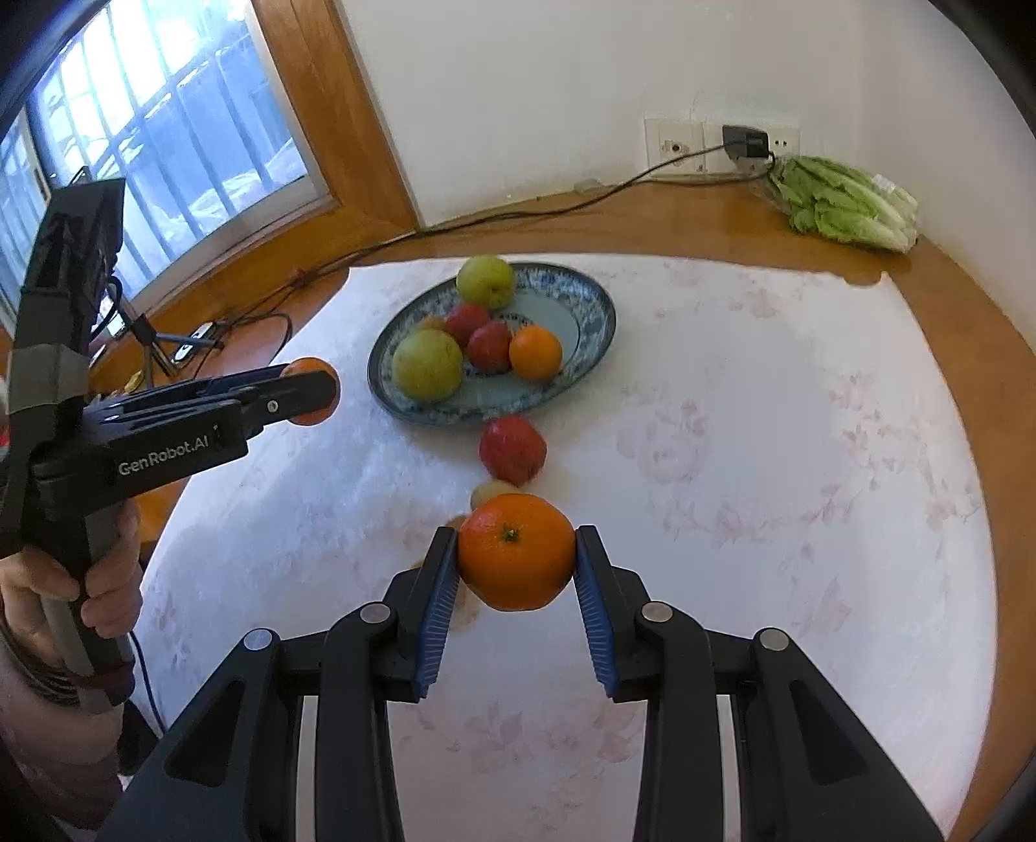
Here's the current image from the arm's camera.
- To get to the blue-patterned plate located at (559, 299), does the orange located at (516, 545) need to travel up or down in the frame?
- up
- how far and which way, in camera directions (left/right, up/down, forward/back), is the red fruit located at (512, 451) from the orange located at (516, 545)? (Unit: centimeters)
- left 0.3 cm / up 2.1 cm / forward 8.6 cm
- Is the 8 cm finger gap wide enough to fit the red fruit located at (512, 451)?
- yes
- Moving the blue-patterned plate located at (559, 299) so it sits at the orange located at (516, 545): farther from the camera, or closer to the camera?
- closer
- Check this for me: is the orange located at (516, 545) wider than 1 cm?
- yes
